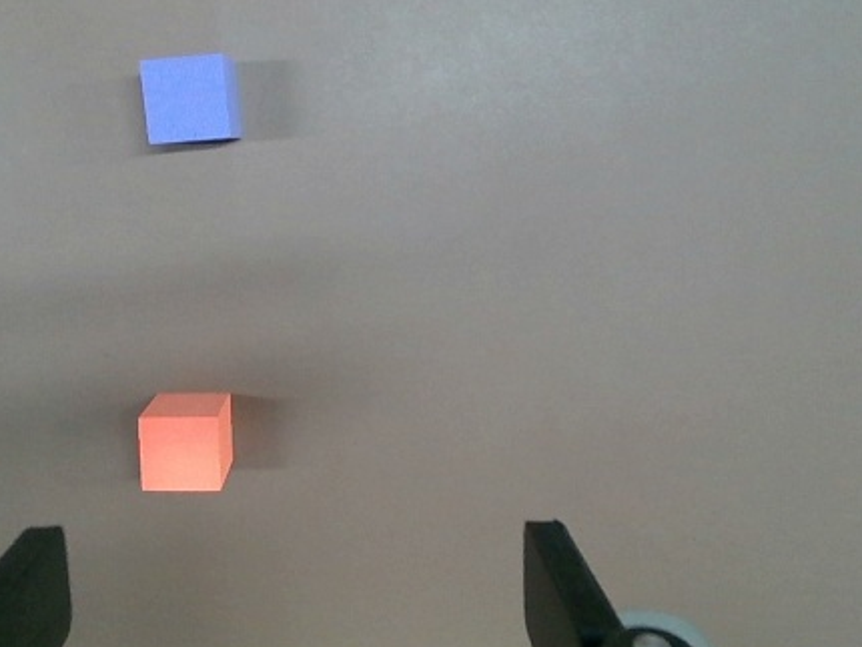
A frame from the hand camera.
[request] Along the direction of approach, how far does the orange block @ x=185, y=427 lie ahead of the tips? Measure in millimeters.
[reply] Looks like 415 mm.
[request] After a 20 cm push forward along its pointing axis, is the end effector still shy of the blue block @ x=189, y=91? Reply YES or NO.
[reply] YES.
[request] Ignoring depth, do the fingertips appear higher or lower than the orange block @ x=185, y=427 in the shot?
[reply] In the shot, the fingertips appear lower than the orange block @ x=185, y=427.
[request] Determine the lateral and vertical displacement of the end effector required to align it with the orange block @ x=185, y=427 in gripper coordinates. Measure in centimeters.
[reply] The alignment correction needed for the orange block @ x=185, y=427 in the gripper's frame is 10.9 cm left and 12.0 cm down.
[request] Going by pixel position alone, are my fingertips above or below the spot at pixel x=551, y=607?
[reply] The fingertips appear above the spot at pixel x=551, y=607 in the photo.
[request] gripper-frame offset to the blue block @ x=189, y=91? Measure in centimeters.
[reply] The TCP reaches the blue block @ x=189, y=91 after a tool-frame translation of 9.8 cm left, 13.1 cm up and 40.5 cm forward.
